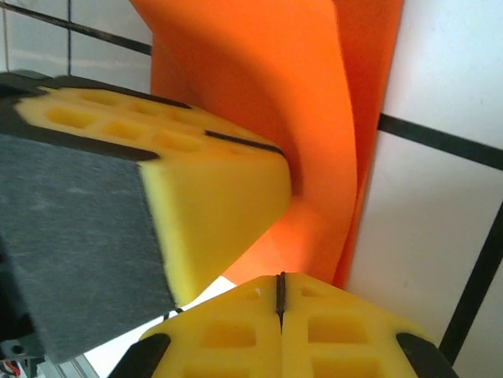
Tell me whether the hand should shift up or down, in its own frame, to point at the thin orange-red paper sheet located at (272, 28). up
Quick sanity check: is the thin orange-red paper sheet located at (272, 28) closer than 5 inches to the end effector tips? yep
